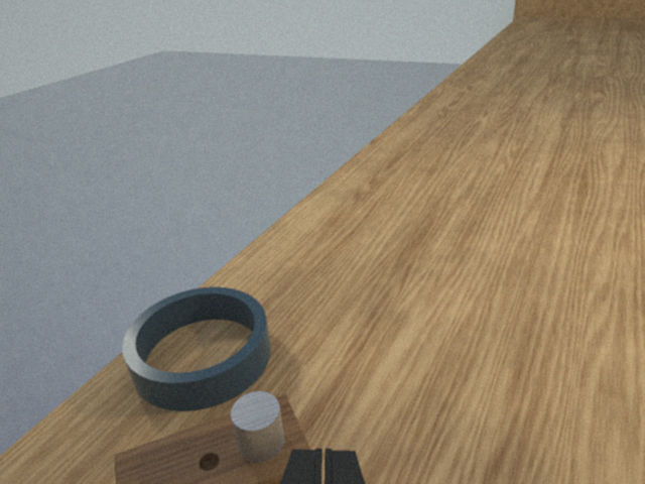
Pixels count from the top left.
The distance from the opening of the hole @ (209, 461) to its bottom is 0.004 meters.
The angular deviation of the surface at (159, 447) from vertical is 90 deg.
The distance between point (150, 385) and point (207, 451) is 0.106 meters.
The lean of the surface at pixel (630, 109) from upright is 90 deg.
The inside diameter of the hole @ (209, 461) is 0.008 meters.
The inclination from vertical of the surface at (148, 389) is 0 deg.
